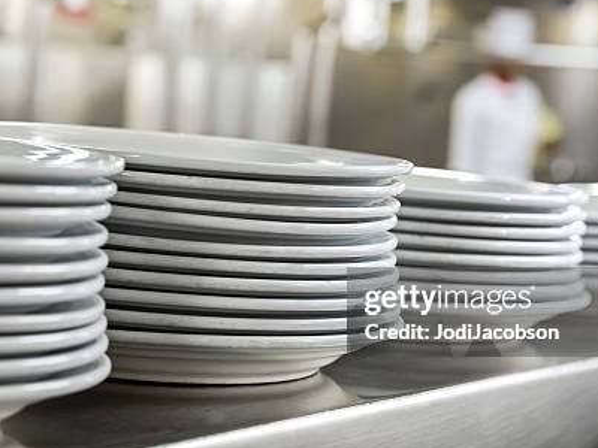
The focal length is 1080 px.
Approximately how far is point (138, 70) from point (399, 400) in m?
3.77

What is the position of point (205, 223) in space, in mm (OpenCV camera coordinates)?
(-62, 0, 717)

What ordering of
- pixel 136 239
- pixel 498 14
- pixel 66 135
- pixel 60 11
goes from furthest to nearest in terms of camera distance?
pixel 498 14
pixel 60 11
pixel 66 135
pixel 136 239

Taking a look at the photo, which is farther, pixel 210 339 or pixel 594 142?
pixel 594 142

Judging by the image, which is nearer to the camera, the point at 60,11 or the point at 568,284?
the point at 568,284

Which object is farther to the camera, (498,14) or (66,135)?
(498,14)

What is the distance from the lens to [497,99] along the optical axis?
6.00 metres

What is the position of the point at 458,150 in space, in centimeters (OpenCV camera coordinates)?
(88, -41, 603)

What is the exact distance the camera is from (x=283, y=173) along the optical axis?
29.1 inches

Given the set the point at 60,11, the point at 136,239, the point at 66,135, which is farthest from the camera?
the point at 60,11

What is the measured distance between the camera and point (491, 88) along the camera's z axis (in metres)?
6.05

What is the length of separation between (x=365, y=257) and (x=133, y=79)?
3.74 m

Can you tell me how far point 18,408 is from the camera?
60cm

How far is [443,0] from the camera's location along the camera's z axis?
6.34 m

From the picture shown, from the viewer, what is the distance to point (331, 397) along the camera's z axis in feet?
2.61

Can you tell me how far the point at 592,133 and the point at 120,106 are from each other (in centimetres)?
318

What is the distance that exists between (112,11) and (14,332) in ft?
12.8

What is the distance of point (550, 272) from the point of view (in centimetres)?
99

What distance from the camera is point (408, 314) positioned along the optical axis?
940 millimetres

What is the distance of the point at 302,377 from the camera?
0.84 m

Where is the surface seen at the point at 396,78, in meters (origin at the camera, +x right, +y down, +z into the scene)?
(0.56, -0.83, 6.17)

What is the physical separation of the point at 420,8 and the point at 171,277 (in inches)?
228

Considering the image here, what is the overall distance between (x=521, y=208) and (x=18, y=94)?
3.28 meters
